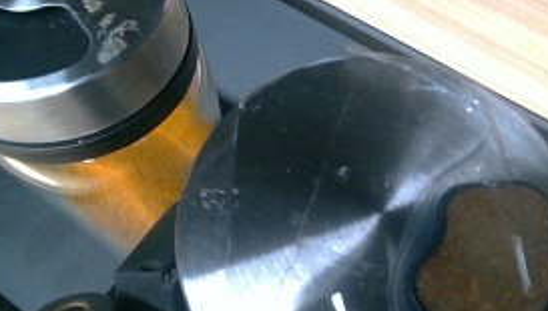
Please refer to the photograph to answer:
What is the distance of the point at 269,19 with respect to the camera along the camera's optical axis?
259 millimetres

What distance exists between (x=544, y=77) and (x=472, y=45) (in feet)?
0.147

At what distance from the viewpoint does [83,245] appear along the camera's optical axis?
0.192m

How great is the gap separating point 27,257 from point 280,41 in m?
0.164

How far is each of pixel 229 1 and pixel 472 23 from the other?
0.479 ft

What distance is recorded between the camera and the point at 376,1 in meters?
0.269

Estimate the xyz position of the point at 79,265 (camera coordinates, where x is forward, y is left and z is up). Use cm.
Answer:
(18.8, 8.2, -4.7)

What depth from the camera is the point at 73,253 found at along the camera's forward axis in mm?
190

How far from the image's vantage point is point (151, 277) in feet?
0.242

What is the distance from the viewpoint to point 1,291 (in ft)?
0.600

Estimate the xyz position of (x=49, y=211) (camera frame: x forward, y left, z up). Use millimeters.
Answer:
(200, 99, -25)

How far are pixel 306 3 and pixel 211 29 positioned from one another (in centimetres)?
5.7

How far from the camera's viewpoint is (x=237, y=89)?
237 mm

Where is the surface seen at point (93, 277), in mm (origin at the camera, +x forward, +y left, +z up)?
(186, 75, -51)

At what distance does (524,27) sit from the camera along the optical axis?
0.259m

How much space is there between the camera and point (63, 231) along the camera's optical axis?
0.195 metres

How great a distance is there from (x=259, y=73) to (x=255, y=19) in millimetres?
39

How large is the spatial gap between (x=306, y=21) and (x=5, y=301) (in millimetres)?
202
